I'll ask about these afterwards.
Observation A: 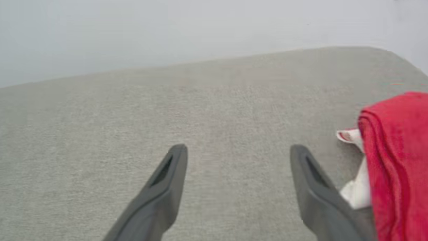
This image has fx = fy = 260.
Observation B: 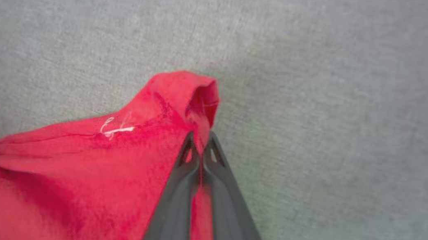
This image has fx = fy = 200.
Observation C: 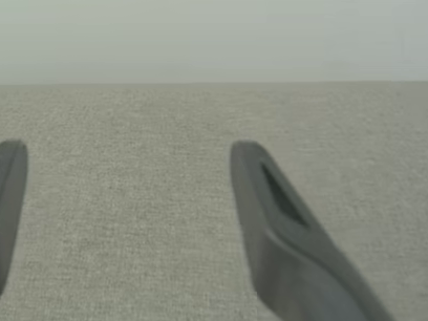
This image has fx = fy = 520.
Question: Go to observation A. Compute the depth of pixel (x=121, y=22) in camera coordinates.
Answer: roughly 55.2 cm

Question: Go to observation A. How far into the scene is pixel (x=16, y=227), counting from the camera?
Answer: roughly 22.0 cm

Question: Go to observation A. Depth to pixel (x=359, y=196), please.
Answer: roughly 17.6 cm

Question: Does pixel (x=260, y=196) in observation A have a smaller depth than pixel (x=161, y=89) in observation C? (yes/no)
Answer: yes

